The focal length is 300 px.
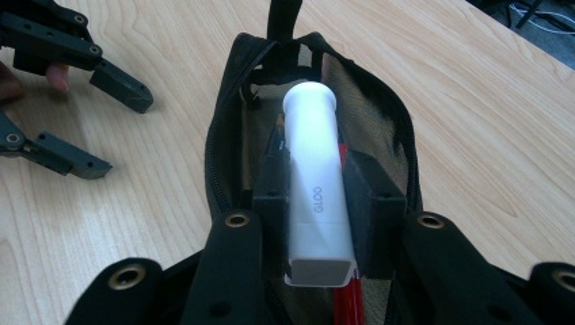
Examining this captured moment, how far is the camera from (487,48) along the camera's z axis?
0.30 meters

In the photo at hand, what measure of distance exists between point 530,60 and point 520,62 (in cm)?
1.4

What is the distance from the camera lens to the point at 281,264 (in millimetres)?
82

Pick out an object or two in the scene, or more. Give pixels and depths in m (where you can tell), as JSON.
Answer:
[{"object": "pouch", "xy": [232, 136]}, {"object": "white glue stick", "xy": [312, 168], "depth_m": 0.104}]

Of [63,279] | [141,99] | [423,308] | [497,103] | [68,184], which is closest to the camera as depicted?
[423,308]

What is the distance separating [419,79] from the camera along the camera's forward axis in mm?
266

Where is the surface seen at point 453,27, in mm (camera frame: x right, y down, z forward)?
(179, -145, 315)

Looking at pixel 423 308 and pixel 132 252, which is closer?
pixel 423 308

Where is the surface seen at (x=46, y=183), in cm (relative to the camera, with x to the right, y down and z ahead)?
(-15.5, 1.4, 18.9)

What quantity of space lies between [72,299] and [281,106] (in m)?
0.18

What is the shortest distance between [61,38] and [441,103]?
0.925 ft

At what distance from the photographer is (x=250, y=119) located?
0.22m

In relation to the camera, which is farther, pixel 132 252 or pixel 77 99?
pixel 77 99

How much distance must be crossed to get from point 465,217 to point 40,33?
0.29m

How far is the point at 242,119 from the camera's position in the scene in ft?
0.71

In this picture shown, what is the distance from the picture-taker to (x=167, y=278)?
0.07 meters

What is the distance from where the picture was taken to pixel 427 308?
6.1cm

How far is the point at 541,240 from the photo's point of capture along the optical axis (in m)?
0.19
